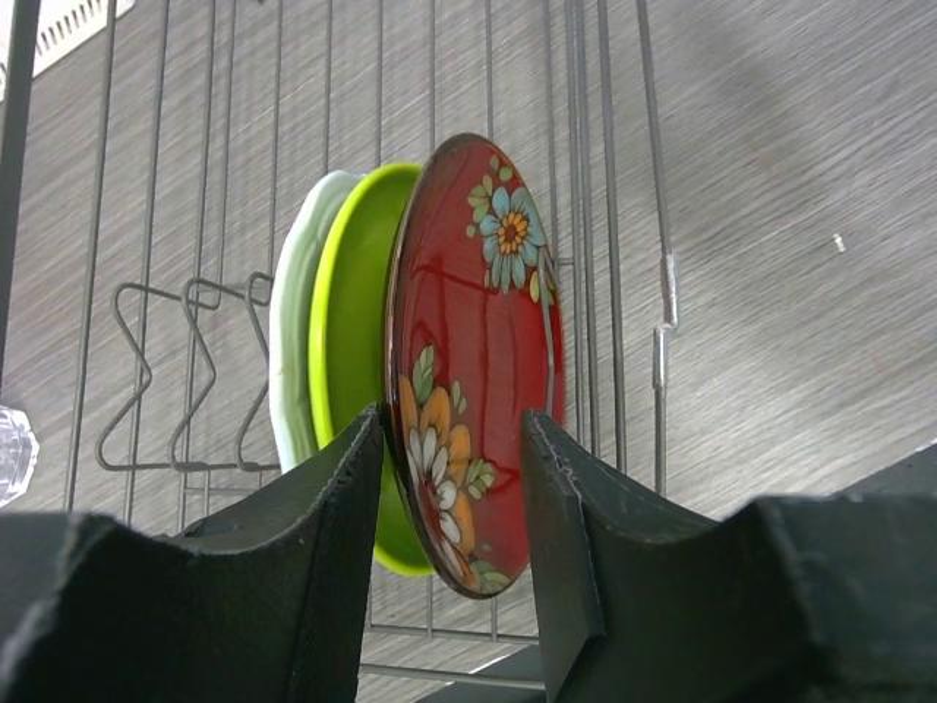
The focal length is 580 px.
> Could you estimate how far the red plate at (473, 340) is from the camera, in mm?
209
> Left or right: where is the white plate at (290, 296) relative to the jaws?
left
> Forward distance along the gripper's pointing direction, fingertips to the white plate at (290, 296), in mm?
33
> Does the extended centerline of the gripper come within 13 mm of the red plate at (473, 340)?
No
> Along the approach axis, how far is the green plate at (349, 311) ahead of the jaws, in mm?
32
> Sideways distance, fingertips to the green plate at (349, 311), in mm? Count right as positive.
-30
